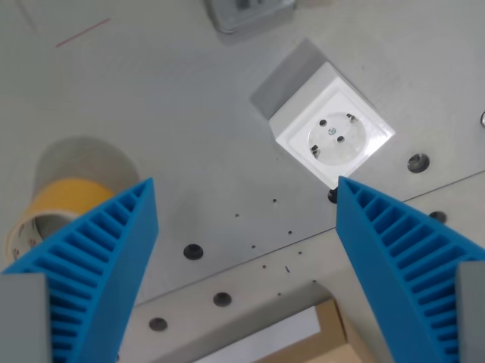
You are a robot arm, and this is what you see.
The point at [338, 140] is 33 millimeters above the table.
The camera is 351 millimeters above the table.
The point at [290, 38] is 0 millimeters above the table.
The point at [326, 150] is 38 millimeters above the table.
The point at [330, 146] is 36 millimeters above the table.
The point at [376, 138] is 50 millimeters above the table.
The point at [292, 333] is 27 millimeters above the table.
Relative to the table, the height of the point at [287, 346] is 39 millimeters.
